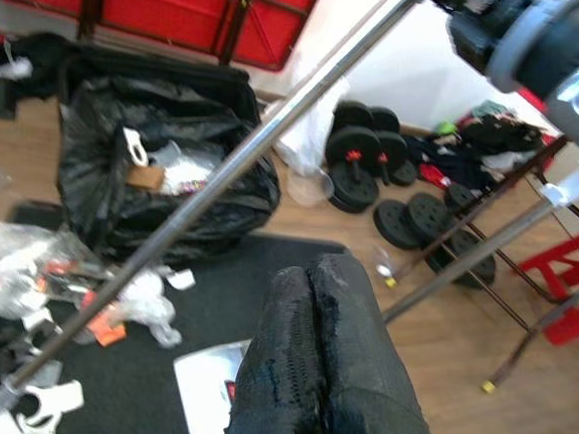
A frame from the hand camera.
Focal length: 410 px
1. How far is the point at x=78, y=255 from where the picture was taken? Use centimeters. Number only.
82.7
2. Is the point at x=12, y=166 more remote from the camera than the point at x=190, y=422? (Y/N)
Y.
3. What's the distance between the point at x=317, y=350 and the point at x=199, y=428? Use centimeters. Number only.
81.1
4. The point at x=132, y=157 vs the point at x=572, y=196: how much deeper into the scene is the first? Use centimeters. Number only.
44.8
